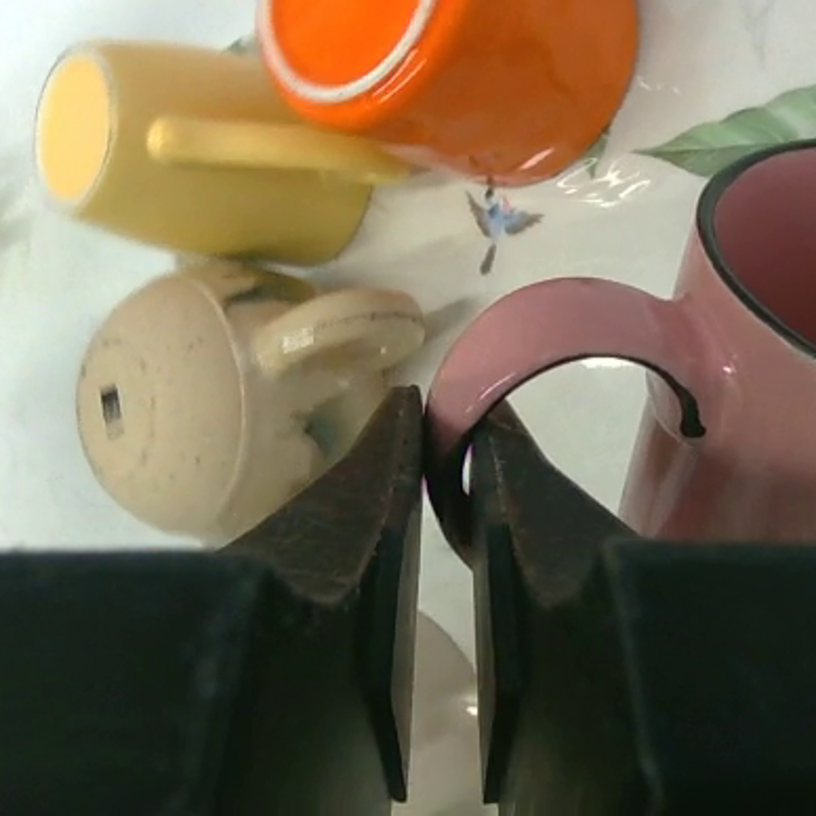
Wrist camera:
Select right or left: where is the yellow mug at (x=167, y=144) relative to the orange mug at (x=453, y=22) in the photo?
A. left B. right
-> A. left
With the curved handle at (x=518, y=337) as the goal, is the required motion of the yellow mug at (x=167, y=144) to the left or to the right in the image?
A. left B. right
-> B. right
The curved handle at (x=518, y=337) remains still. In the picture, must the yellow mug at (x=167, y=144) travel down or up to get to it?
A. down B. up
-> A. down
